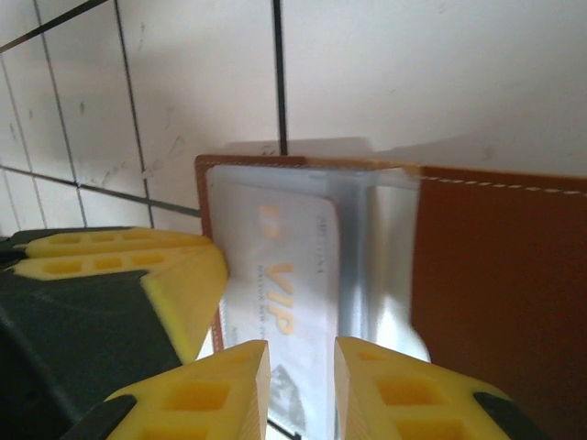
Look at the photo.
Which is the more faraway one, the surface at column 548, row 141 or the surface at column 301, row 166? The surface at column 301, row 166
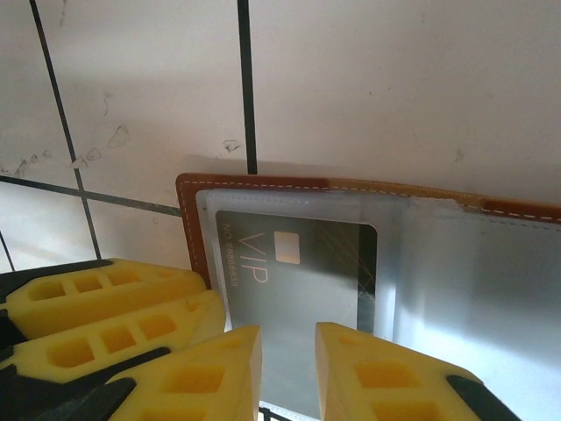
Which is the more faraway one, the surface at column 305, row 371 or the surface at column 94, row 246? The surface at column 94, row 246
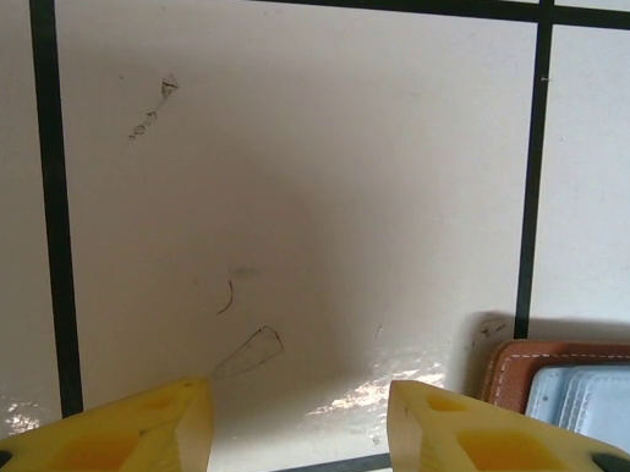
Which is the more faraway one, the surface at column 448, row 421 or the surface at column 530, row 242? The surface at column 530, row 242
